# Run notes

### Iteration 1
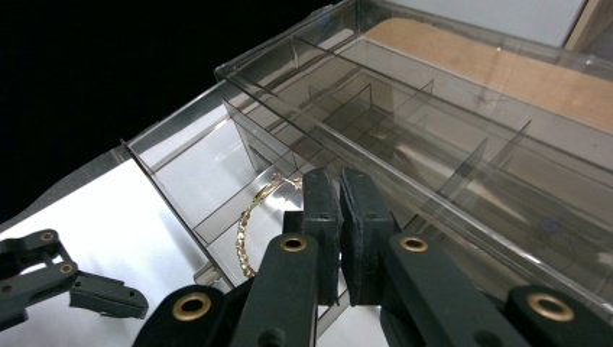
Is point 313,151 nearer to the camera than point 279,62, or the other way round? point 313,151
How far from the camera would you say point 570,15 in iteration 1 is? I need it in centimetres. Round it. ~107 cm

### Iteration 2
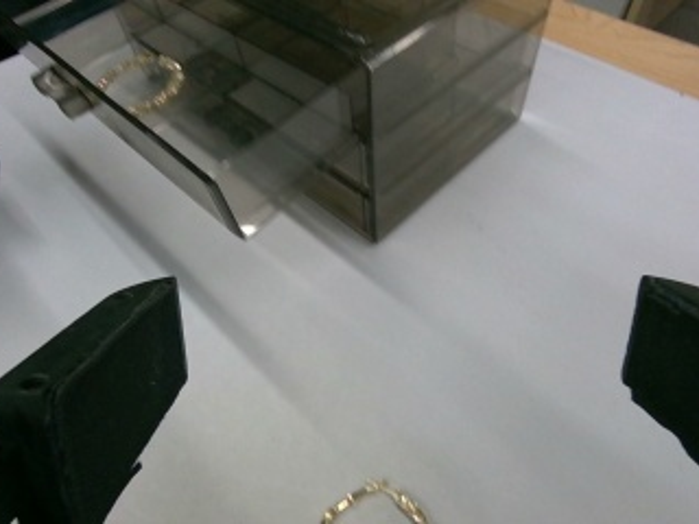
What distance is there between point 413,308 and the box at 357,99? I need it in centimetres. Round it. ~10 cm

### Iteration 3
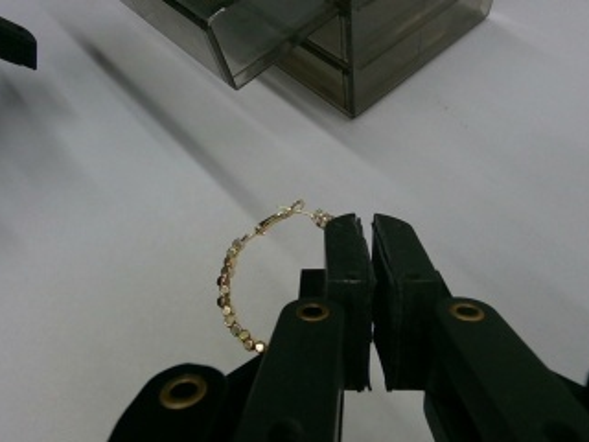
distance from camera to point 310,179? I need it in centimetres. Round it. ~22 cm
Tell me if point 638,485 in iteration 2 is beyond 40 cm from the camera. no
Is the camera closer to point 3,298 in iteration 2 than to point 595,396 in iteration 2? no

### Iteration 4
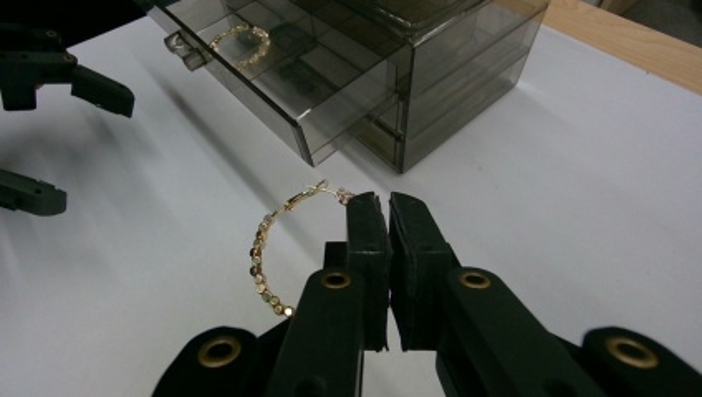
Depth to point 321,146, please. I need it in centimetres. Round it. ~18 cm
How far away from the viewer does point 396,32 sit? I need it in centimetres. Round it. ~17 cm
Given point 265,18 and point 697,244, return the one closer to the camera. point 697,244
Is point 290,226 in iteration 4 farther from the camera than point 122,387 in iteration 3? yes

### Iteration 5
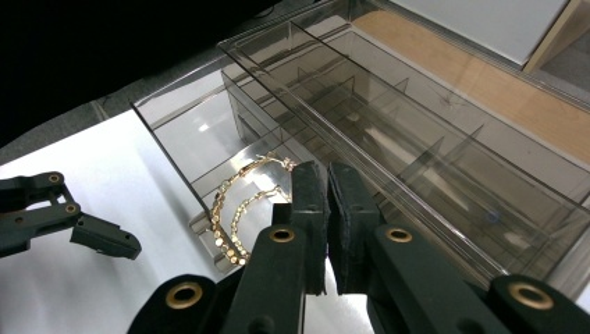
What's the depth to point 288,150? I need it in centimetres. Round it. ~20 cm
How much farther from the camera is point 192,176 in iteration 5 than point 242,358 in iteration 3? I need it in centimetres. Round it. 10 cm
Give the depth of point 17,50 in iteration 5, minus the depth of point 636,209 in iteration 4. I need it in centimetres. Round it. 66 cm
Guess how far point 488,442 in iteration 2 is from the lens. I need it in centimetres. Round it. ~19 cm
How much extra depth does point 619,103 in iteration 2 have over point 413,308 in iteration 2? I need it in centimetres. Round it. ~7 cm
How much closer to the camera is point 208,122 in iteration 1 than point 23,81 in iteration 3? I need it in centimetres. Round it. 9 cm
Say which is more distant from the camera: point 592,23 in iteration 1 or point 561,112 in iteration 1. point 592,23 in iteration 1
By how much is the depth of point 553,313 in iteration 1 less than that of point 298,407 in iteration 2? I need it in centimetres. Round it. 15 cm
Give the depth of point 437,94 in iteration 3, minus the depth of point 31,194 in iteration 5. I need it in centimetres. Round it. 6 cm
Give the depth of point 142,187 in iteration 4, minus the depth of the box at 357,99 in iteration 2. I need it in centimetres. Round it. 9 cm
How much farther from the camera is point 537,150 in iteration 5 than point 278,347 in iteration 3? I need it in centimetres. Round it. 15 cm
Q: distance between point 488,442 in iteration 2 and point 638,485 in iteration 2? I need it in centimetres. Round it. ~6 cm
